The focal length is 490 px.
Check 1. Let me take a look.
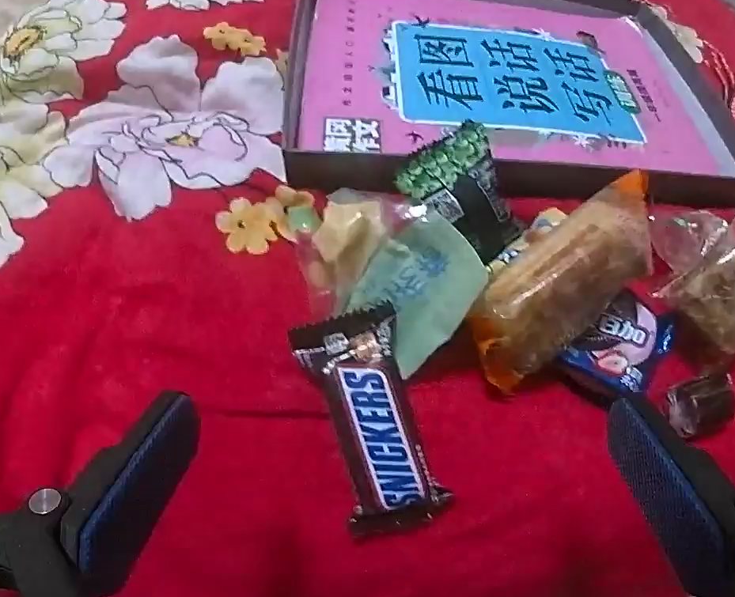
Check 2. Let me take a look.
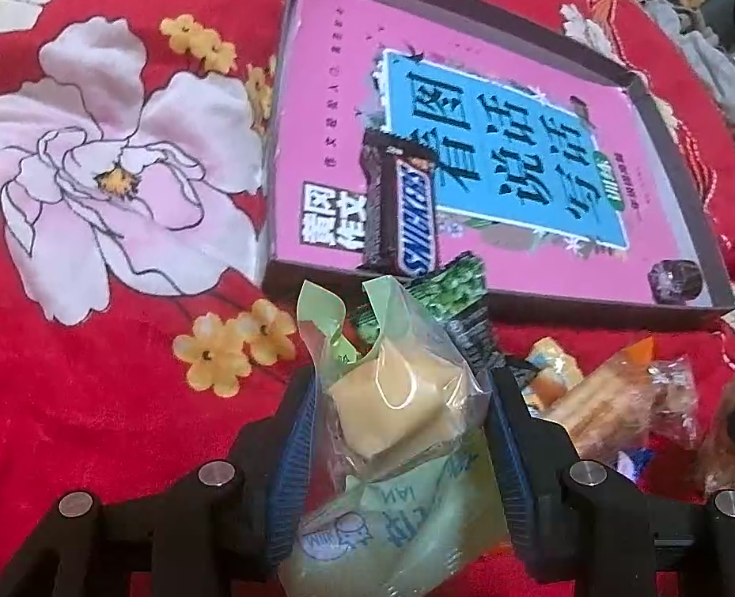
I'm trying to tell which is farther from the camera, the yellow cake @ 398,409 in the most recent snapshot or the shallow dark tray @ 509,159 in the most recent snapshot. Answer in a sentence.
Ranking the yellow cake @ 398,409 in the most recent snapshot and the shallow dark tray @ 509,159 in the most recent snapshot by depth, the farther comes out as the shallow dark tray.
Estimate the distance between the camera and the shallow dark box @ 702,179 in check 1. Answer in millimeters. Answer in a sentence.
Measured from the camera, the shallow dark box @ 702,179 in check 1 is 226mm away.
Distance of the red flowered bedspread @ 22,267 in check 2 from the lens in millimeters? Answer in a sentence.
In camera coordinates, the red flowered bedspread @ 22,267 in check 2 has a depth of 141mm.
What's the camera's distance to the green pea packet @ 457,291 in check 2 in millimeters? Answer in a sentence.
Looking through the camera, the green pea packet @ 457,291 in check 2 is about 170mm away.
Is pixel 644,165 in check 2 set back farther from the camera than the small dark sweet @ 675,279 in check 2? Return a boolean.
True
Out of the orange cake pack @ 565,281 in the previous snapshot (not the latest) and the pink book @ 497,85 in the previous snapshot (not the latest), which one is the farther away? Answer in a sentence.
In terms of distance to the camera, between the orange cake pack @ 565,281 in the previous snapshot (not the latest) and the pink book @ 497,85 in the previous snapshot (not the latest) the larger belongs to the pink book.
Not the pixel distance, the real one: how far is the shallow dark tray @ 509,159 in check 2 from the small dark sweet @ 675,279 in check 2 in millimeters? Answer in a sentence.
The small dark sweet @ 675,279 in check 2 lies at a distance from the shallow dark tray @ 509,159 in check 2 of about 129mm.
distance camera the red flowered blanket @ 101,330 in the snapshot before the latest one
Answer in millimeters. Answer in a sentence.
The image puts the red flowered blanket @ 101,330 in the snapshot before the latest one at a depth of 199mm.
